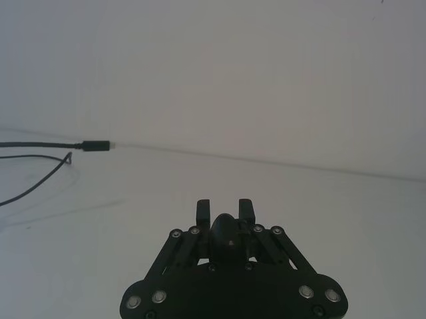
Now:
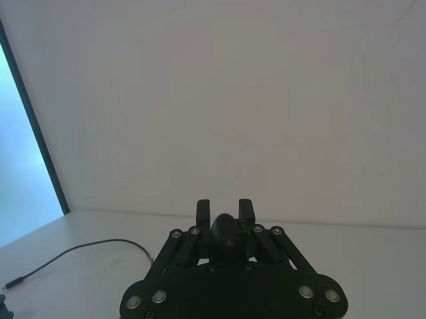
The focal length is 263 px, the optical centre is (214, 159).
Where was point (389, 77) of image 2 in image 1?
[325, 28]
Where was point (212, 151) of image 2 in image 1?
[150, 74]
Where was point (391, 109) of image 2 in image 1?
[320, 59]
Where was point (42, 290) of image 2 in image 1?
out of view
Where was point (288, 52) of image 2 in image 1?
out of view
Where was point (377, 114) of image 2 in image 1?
[309, 62]
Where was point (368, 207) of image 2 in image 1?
[286, 148]
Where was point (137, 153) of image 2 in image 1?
[66, 65]
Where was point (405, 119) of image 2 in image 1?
[329, 71]
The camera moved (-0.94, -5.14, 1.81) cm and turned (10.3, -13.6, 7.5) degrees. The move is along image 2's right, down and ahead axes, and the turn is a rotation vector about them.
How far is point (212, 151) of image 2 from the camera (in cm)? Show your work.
In image 1: (150, 74)
Lens distortion: small
With the camera's turn undone = (150, 74) rotated by (-10.3, 13.6, -7.5) degrees = (208, 130)
Shift in y = 130 - 151 = -21 px
Pixels from centre = 130 - 159 = -29 px
Depth = (focal length · move down - pixels from centre · move ahead) / shift = (263 · (-5.14) - (-29) · 1.81) / (-21) = (-1351.82 - (-52.49)) / (-21) = -1299.33 / (-21) = 61.9 cm
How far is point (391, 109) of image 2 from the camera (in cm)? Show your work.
In image 1: (320, 59)
Lens distortion: small
With the camera's turn undone = (320, 59) rotated by (-10.3, 13.6, -7.5) degrees = (380, 83)
Shift in y = 83 - 109 = -26 px
Pixels from centre = 83 - 159 = -76 px
Depth = (focal length · move down - pixels from centre · move ahead) / shift = (263 · (-5.14) - (-76) · 1.81) / (-26) = (-1351.82 - (-137.56)) / (-26) = -1214.26 / (-26) = 46.7 cm
